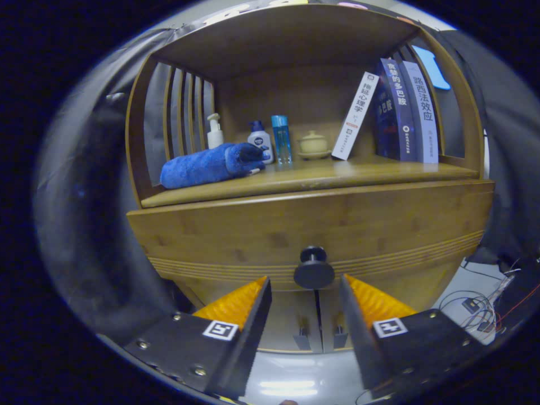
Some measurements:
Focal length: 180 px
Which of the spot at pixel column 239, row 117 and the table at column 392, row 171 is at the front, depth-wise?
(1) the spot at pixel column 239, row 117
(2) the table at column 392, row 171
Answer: (2) the table at column 392, row 171
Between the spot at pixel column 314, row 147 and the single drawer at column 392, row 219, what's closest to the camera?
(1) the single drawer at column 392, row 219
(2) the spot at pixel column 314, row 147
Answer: (1) the single drawer at column 392, row 219
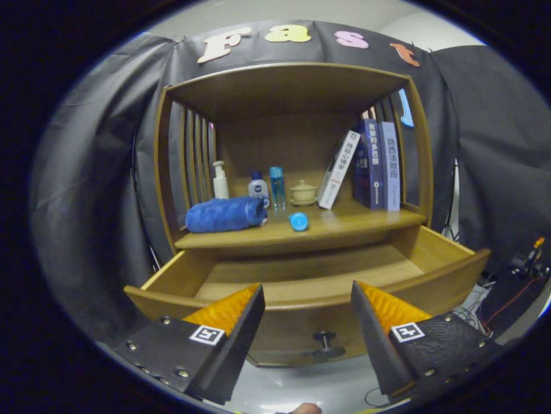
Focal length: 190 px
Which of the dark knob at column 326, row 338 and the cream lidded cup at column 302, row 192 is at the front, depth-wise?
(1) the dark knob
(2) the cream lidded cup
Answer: (1) the dark knob
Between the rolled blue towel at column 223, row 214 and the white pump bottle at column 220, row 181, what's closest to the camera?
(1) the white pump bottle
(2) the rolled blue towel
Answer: (2) the rolled blue towel
